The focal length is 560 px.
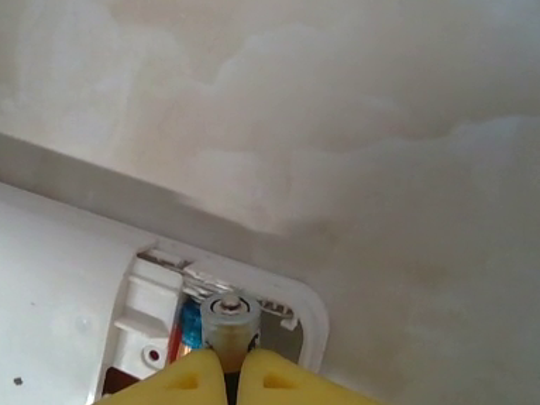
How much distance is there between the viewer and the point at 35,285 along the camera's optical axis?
0.104 m

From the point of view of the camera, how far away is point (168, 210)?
4.45 inches

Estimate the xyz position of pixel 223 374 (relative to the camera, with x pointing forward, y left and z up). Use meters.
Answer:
(0.087, 0.007, -0.026)

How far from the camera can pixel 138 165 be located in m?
0.114

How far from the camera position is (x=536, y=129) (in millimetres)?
91

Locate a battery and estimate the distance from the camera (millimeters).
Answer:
(230, 325), 89 millimeters

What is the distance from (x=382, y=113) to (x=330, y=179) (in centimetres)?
1.5

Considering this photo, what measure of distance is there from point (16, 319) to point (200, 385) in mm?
47

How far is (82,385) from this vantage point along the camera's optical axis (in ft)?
0.337

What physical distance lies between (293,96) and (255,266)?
0.108 ft

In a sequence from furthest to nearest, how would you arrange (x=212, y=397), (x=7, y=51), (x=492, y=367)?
(x=7, y=51)
(x=492, y=367)
(x=212, y=397)

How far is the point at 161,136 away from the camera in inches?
4.40

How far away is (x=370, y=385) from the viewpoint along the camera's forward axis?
0.341ft

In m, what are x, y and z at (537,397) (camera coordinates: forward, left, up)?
(0.095, -0.044, -0.032)

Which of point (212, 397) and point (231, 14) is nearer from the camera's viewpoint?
point (212, 397)

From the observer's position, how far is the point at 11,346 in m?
0.106

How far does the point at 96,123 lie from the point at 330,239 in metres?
0.055

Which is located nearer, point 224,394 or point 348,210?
point 224,394
